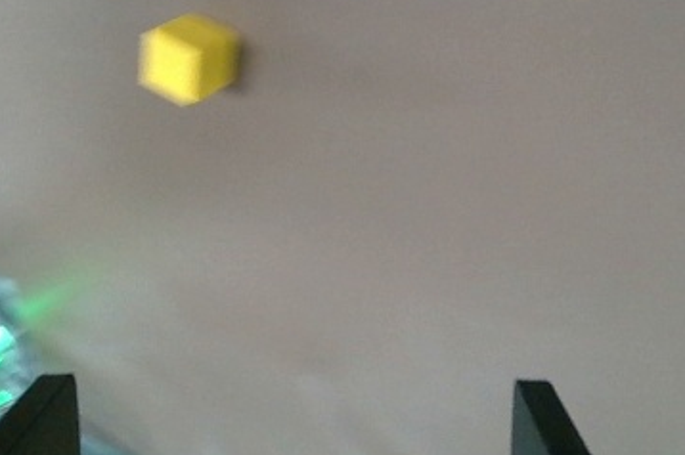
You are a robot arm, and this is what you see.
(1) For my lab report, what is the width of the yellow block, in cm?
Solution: Approximately 7.7 centimeters.
